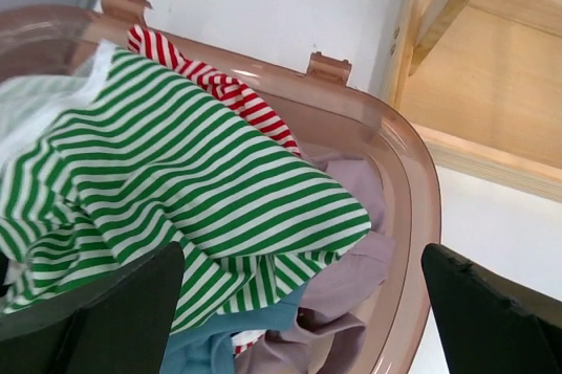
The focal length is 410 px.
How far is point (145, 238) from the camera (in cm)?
24.1
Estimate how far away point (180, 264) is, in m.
0.141
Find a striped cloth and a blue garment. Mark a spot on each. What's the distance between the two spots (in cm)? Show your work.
Striped cloth: at (148, 43), depth ~ 32.1 cm
Blue garment: at (197, 370), depth ~ 30.3 cm
Offset in the image plane ~ 25.5 cm
Depth offset = 32.1 - 30.3 = 1.8 cm
Distance = sqrt(offset in the image plane**2 + depth offset**2) = sqrt(25.5**2 + 1.8**2) = 25.6 cm
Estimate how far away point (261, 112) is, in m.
0.323
